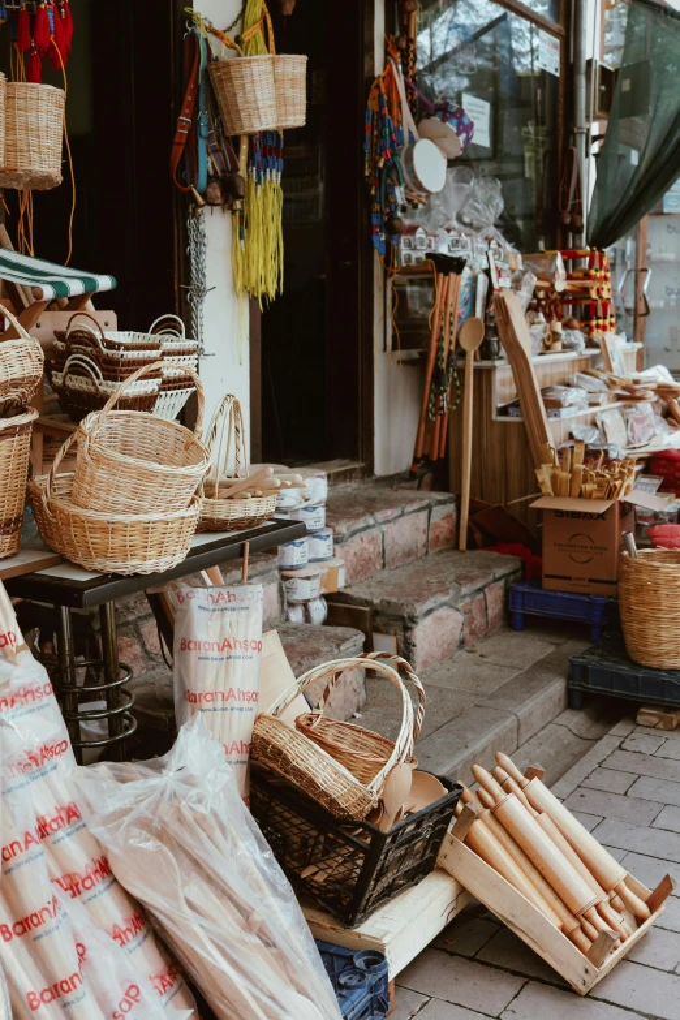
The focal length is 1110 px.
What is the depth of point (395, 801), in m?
2.852
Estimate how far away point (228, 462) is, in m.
3.121
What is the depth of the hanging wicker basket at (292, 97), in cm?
499.2
